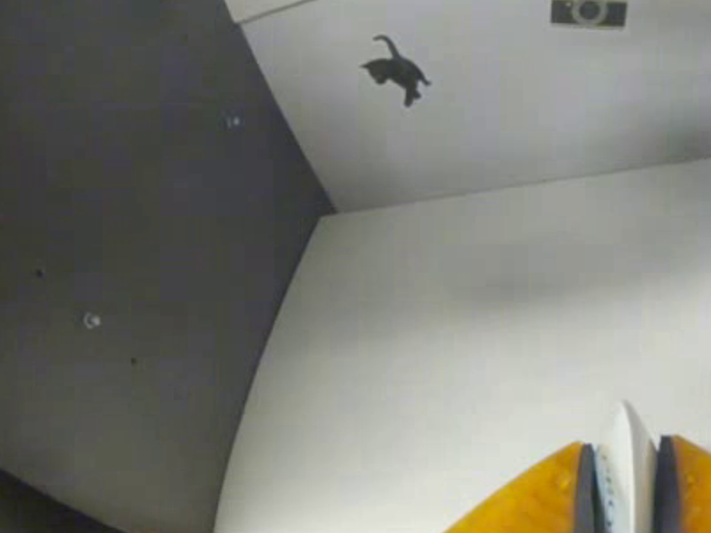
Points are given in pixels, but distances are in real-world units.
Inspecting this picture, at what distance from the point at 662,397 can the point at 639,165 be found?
0.631 ft

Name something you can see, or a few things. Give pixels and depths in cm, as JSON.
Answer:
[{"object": "open cabinet", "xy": [614, 324], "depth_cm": 23.7}]

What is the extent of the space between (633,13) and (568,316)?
189 mm

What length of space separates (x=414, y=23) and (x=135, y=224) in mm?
191

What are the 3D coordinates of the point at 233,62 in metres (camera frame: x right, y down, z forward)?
(-0.084, -0.131, 0.328)

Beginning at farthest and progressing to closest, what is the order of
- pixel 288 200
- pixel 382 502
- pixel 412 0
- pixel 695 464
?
pixel 288 200, pixel 412 0, pixel 382 502, pixel 695 464

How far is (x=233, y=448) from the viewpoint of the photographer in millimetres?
282

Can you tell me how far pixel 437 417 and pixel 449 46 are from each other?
0.734ft

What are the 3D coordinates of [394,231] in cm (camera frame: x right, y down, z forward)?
(2.4, -2.4, 35.3)

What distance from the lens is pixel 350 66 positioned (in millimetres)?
333

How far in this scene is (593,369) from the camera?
226mm

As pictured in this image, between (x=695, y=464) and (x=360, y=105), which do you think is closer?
(x=695, y=464)

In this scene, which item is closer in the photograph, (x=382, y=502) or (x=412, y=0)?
(x=382, y=502)

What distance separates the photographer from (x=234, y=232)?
0.325 metres

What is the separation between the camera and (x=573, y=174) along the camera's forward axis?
344mm

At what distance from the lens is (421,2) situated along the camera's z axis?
0.952 feet

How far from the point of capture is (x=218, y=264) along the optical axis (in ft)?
1.016

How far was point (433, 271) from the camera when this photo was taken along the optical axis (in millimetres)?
311
